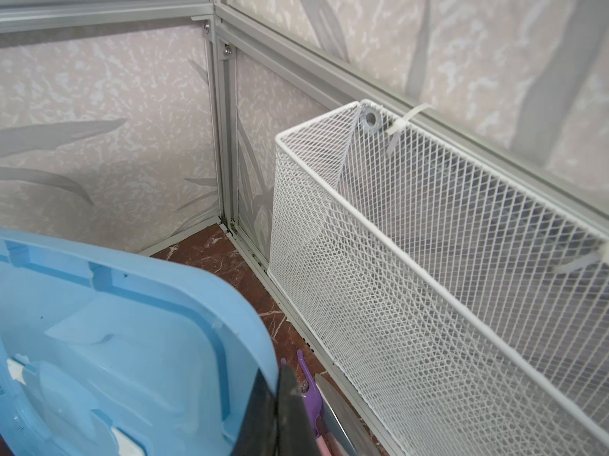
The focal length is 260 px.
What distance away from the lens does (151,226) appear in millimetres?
497

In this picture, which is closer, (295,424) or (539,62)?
(295,424)

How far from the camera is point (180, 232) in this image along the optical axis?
1.810 feet

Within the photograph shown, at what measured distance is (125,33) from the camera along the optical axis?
29.1 centimetres

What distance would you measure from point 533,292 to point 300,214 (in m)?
0.183

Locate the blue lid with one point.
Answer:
(74,315)

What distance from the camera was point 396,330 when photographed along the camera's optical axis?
0.538 feet

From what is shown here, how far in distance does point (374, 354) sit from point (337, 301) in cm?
4.4

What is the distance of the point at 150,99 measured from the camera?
35.6 cm

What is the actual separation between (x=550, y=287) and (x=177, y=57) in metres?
0.465

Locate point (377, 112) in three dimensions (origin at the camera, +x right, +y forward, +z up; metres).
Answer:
(0.056, 0.212, 0.085)

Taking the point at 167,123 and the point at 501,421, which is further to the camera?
the point at 167,123

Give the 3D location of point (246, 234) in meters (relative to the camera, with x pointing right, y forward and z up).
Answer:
(-0.139, 0.592, -0.015)

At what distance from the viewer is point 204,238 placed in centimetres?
54.1

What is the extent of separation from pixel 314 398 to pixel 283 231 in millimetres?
301

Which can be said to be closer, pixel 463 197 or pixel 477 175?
pixel 477 175

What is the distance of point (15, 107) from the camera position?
0.258 meters

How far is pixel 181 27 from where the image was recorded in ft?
1.080
